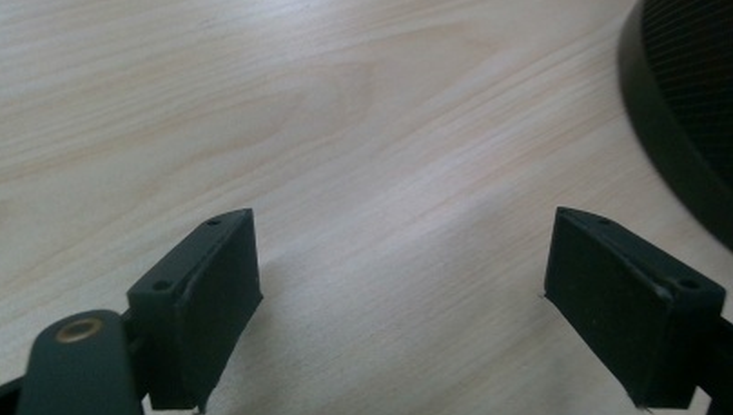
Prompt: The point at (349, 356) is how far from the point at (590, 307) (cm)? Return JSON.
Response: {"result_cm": 6.3}

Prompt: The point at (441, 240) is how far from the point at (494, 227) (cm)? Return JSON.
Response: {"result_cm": 1.9}

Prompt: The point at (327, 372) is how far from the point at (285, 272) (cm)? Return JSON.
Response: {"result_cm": 3.1}

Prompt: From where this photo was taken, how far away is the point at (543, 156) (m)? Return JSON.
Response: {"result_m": 0.146}

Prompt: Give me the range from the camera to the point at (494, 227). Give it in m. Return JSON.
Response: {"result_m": 0.132}

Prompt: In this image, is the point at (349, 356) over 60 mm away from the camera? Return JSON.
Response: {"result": true}

